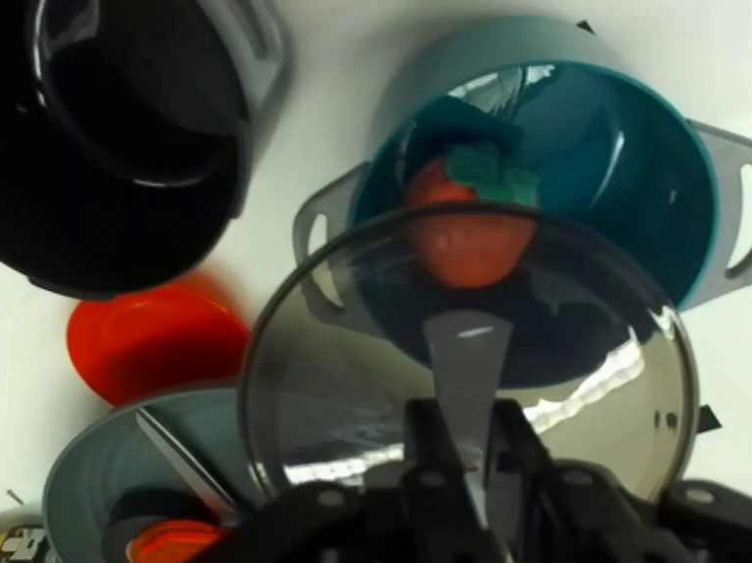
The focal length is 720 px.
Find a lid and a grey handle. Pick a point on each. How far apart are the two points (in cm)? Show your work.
Lid: pixel (468, 304), depth ≈ 16.7 cm
Grey handle: pixel (736, 151), depth ≈ 20.8 cm
Difference in the image plane ≈ 9.7 cm
Depth difference = 20.8 − 16.7 = 4.1 cm
Total distance = √(difference in the image plane² + depth difference²) = √(9.7² + 4.1²) = 10.5 cm
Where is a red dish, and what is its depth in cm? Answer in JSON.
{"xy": [157, 338], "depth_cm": 35.2}
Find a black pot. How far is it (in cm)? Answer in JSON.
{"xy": [78, 109], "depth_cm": 28.9}
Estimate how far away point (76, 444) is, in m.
0.350
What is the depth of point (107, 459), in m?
0.391
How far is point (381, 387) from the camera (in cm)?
17.6
